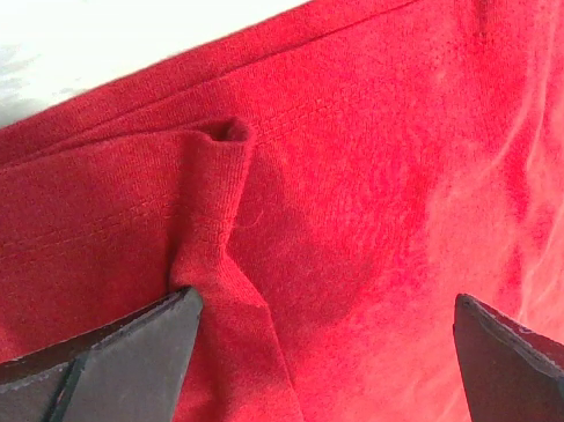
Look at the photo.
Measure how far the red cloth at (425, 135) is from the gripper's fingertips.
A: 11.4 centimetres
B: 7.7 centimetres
B

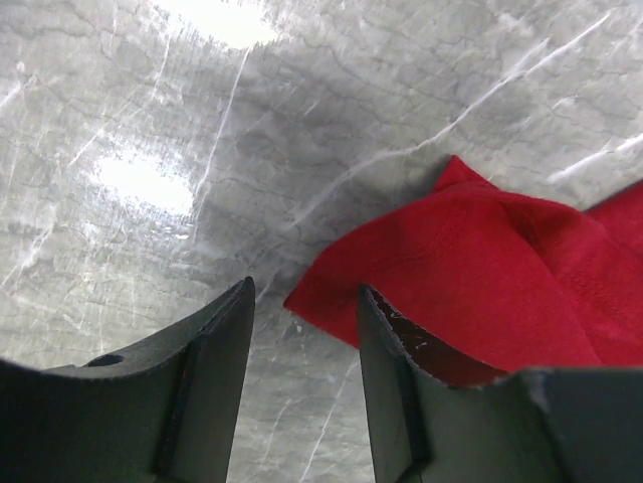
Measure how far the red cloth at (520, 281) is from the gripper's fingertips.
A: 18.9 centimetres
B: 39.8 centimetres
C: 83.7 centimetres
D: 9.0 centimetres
D

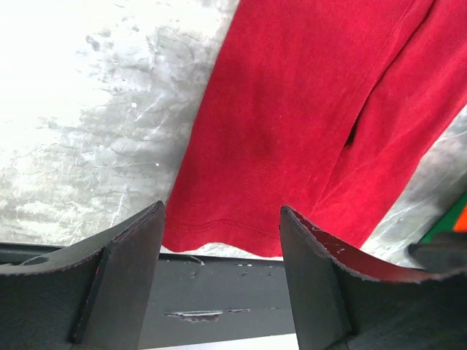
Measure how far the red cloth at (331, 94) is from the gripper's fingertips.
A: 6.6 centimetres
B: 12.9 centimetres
B

